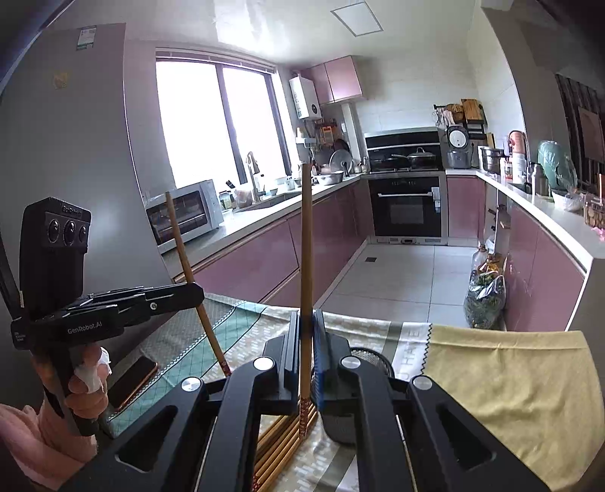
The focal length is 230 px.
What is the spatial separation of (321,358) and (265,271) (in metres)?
1.087

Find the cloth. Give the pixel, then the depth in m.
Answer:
(378,333), 0.377 m

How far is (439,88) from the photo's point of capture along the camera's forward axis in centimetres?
176.1

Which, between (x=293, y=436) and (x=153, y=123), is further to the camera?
(x=153, y=123)

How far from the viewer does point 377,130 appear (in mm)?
2434

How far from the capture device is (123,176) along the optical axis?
470 millimetres

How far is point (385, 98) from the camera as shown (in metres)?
2.163

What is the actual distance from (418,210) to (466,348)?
7.175ft

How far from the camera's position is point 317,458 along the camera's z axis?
205 millimetres

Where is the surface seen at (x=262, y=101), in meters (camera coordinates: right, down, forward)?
(-0.438, -1.716, 2.030)

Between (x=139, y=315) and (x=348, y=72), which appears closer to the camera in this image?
(x=139, y=315)

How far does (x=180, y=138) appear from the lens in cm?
132.5

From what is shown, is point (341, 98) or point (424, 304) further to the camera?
point (341, 98)

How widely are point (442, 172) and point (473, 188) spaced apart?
1.180ft

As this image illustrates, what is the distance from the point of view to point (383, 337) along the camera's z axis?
0.367 metres

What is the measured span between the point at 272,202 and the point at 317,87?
1.786 metres

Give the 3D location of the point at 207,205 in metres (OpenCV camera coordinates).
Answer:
(-0.454, -0.265, 1.005)

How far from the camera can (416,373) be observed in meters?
0.283

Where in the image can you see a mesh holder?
(369, 358)
